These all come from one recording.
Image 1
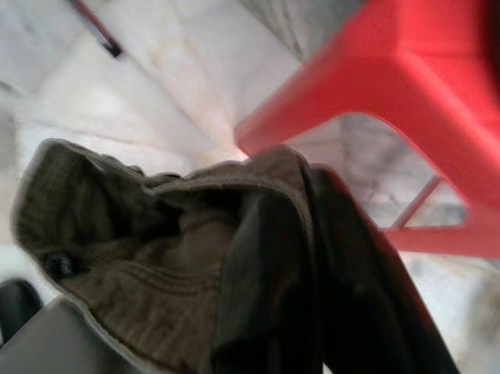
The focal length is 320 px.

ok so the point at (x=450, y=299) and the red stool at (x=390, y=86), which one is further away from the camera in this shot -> That's the point at (x=450, y=299).
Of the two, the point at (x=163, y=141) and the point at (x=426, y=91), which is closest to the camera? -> The point at (x=426, y=91) is in front.
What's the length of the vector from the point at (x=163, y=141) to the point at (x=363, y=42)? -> ~45.9cm
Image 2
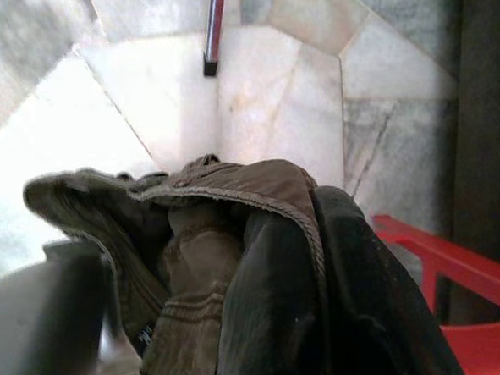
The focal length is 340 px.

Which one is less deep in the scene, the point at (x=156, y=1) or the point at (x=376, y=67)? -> The point at (x=156, y=1) is closest.
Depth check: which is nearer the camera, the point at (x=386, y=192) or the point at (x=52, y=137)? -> The point at (x=52, y=137) is closer.
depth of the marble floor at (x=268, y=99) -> 63.5cm from the camera.
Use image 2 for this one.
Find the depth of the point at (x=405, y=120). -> Approximately 70.7cm.
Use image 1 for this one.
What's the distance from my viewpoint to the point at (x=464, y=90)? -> Close to 23.5cm.
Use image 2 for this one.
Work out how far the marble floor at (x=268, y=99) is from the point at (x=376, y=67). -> Roughly 23.7cm in a straight line.
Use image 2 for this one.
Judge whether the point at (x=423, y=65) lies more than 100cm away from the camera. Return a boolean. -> false
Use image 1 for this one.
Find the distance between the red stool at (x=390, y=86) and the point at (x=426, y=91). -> That's roughly 2.6cm.
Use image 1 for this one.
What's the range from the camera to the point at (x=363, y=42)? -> Maybe 25.5cm.
